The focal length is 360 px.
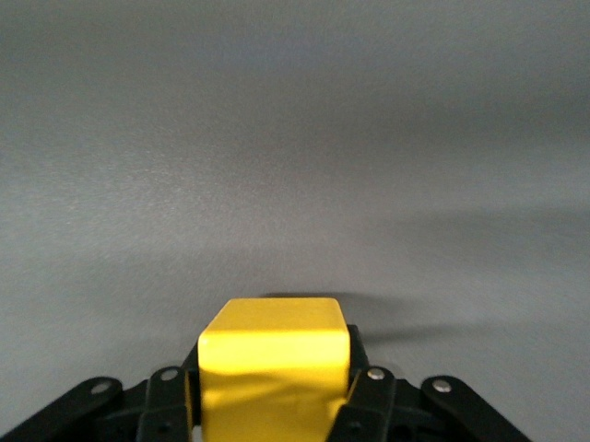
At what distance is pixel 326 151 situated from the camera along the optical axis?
179mm

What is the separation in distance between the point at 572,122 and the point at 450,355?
131mm

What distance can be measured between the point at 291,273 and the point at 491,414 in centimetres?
10.6

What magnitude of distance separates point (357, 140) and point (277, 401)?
0.123 m

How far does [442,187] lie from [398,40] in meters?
0.076

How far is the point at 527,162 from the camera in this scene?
17.5 cm

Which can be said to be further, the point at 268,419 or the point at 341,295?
the point at 341,295

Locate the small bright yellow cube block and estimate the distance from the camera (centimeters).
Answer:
[275, 368], 11.5 centimeters

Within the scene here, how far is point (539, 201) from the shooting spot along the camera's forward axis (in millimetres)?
176

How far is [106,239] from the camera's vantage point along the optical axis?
0.607 ft

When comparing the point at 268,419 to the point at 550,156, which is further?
the point at 550,156

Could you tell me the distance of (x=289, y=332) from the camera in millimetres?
116

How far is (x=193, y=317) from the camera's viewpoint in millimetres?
185

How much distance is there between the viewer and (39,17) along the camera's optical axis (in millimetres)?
183

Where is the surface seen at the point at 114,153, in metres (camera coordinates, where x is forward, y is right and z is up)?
(0.183, -0.094, 0.036)

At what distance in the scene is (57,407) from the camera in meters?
0.101

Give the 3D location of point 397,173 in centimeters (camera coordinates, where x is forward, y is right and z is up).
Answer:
(17.8, 5.0, 2.4)
